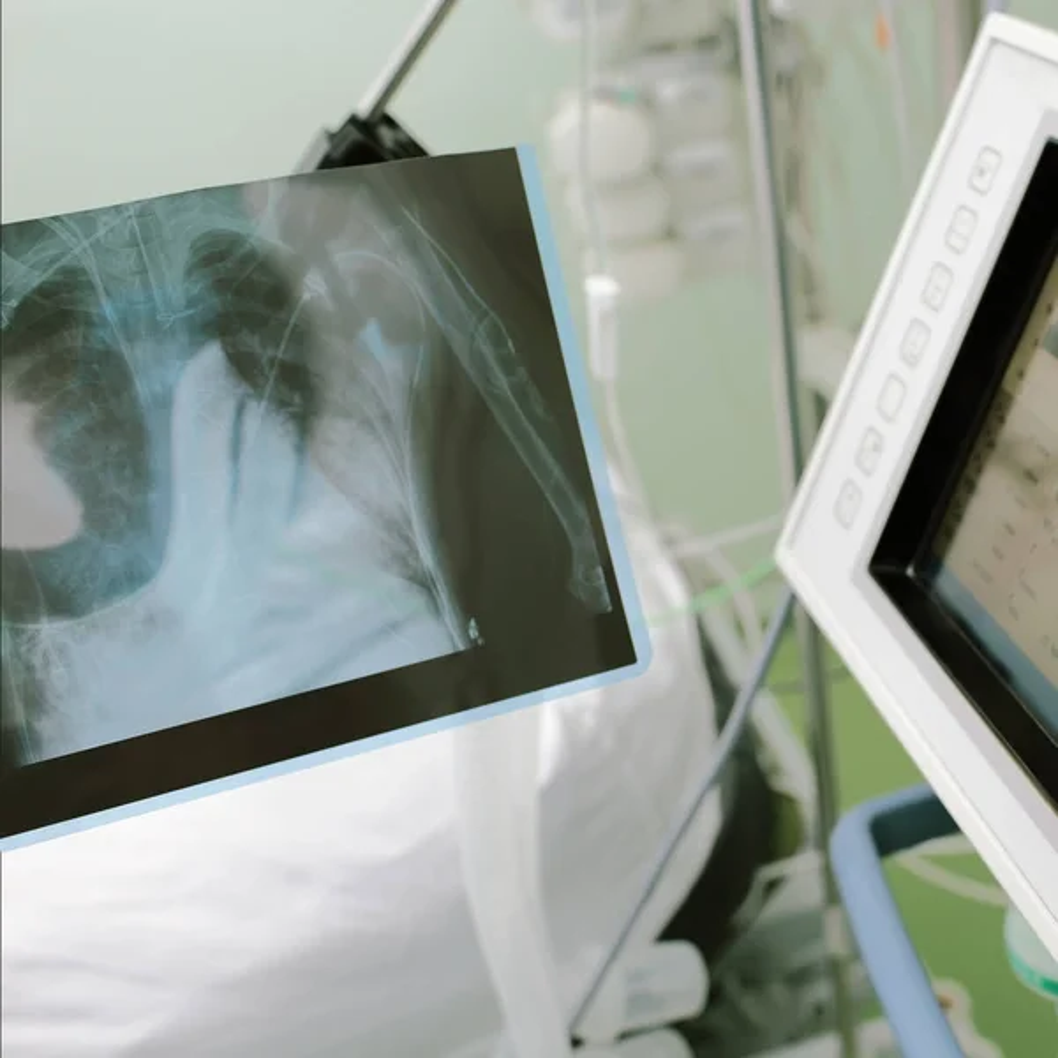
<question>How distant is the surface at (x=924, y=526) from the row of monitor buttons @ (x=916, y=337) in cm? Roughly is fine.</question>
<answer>8cm</answer>
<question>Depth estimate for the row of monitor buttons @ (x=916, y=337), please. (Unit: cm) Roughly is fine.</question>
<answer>69cm</answer>
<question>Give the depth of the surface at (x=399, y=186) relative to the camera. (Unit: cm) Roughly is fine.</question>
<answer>66cm</answer>
